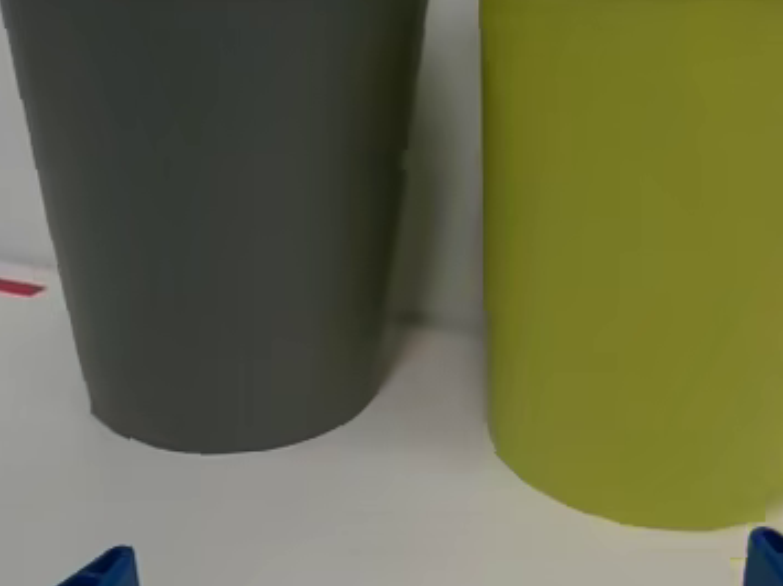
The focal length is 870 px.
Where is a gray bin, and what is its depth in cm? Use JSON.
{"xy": [221, 186], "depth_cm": 35.9}
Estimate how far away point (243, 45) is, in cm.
33.2
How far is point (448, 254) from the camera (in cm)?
55.1
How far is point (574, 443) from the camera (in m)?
0.379
